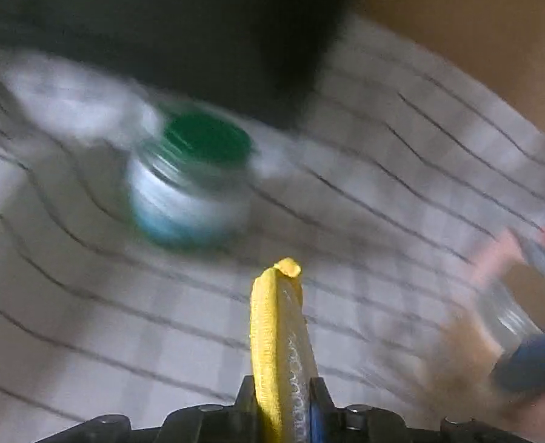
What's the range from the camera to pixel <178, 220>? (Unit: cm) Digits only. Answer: 27.9
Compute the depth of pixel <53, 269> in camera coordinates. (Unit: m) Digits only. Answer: 0.256
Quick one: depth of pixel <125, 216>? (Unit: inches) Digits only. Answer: 12.7
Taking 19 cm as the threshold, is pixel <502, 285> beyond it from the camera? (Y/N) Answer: Y
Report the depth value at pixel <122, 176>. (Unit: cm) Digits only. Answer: 33.4
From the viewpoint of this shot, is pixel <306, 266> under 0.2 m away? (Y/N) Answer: N
